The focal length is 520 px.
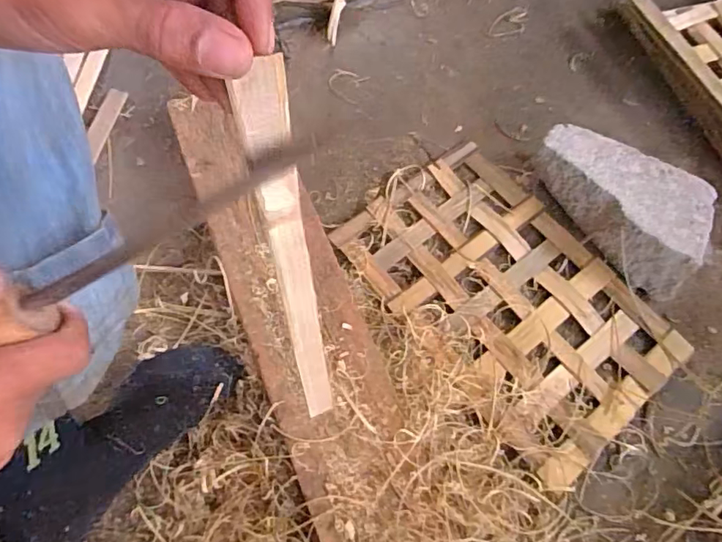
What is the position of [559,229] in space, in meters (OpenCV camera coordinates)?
(0.232, -0.048, 0.605)

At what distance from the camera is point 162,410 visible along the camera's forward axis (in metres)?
0.46

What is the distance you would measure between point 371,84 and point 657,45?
1.237 ft

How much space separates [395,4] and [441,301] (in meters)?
0.46

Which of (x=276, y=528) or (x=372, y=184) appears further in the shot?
(x=372, y=184)

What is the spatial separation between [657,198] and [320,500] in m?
0.46

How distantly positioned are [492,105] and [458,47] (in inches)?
4.19

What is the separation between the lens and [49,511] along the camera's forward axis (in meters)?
0.41

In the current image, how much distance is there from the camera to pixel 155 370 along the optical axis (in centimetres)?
51.2

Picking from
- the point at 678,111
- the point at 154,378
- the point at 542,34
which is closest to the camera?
the point at 154,378

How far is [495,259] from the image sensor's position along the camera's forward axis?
58.9cm

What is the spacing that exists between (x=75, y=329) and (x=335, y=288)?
314mm

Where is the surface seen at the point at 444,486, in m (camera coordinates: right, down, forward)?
(0.073, 0.190, 0.456)

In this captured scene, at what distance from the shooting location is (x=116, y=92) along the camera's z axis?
0.66 meters

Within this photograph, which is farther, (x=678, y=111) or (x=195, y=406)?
(x=678, y=111)

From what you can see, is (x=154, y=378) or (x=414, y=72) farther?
(x=414, y=72)

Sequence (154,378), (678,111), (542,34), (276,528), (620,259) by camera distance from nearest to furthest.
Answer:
(276,528), (154,378), (620,259), (678,111), (542,34)

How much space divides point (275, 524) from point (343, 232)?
0.30 metres

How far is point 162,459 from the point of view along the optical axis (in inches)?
19.35

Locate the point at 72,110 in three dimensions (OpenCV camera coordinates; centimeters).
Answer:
(-21.0, -11.7, 37.7)

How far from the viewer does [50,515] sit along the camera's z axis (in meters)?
0.41

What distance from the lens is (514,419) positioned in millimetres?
511

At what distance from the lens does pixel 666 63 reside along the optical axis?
665 mm
